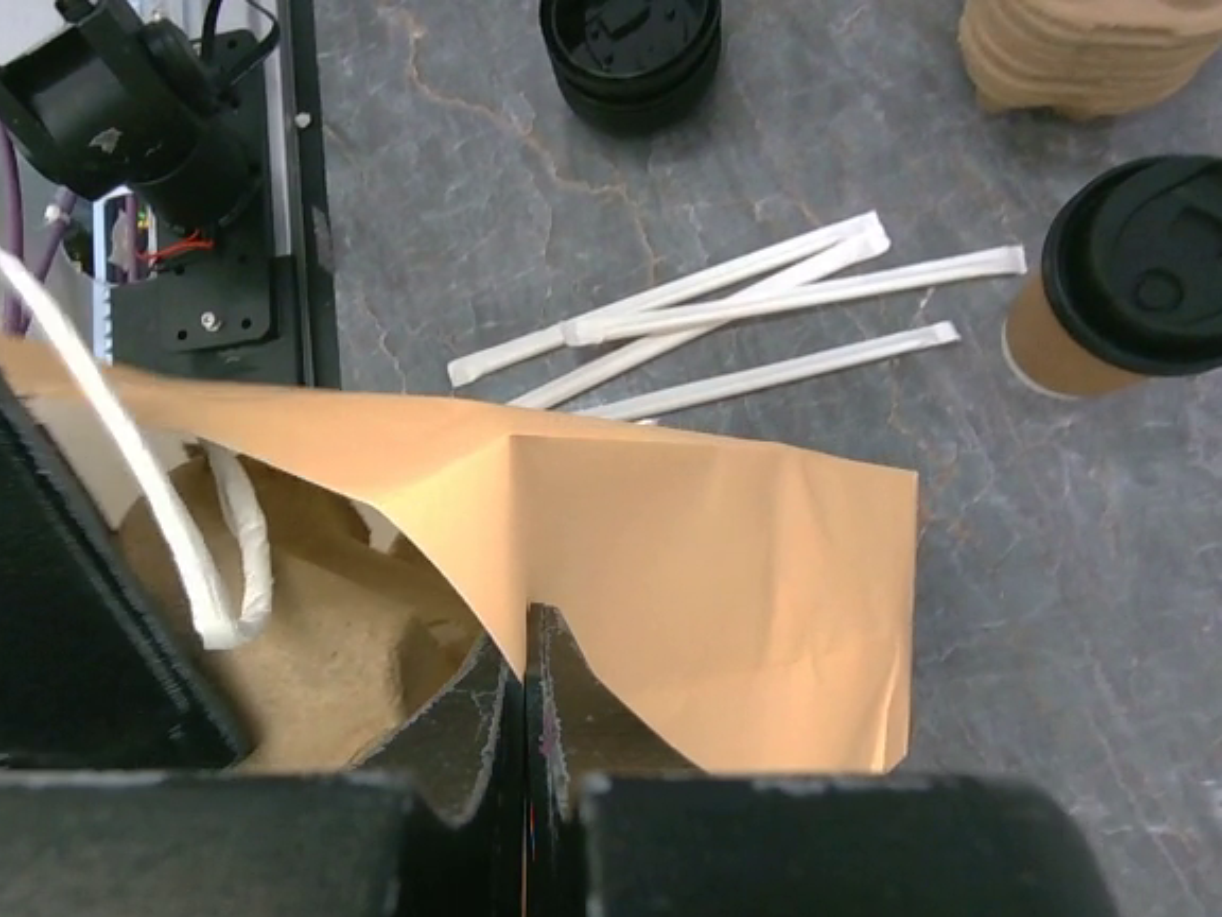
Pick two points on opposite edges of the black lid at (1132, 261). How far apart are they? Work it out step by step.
Actual size ~ 8.2 cm
Edge pixels: (1132, 164), (1132, 370)
Size in the image = 370 - 164 = 206 px
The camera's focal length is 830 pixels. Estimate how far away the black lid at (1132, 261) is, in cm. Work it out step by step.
Depth = focal length * actual size / size in the image = 830 * 8.2 / 206 = 33.0 cm
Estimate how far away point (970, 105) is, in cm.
43.7
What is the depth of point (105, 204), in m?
0.513
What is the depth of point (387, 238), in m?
0.479
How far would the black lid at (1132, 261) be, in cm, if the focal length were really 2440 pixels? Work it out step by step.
Depth = focal length * actual size / size in the image = 2440 * 8.2 / 206 = 97.1 cm
